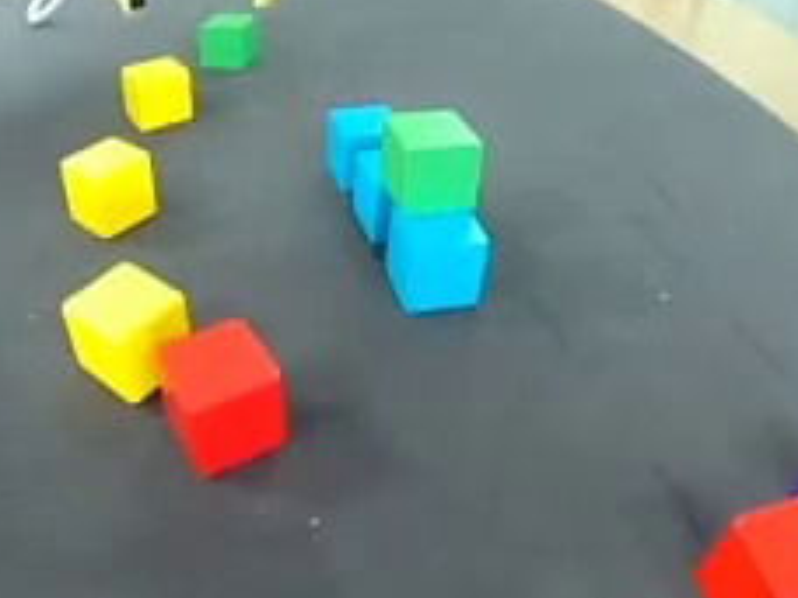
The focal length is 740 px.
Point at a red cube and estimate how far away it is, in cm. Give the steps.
Location: (218, 375)
Opposite edges: (199, 334), (251, 460)
Apparent size = √((251 − 199)² + (460 − 334)²) = 136 px
Real size ≈ 4.1 cm
Depth = focal length × real size ÷ apparent size = 740 × 4.1 ÷ 136 = 22.3 cm
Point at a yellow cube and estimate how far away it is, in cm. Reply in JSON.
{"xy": [124, 312], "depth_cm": 22.2}
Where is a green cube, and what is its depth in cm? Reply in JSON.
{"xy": [435, 159], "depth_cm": 25.0}
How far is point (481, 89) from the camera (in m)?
0.42
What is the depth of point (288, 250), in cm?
29.8
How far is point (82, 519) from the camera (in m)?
0.20
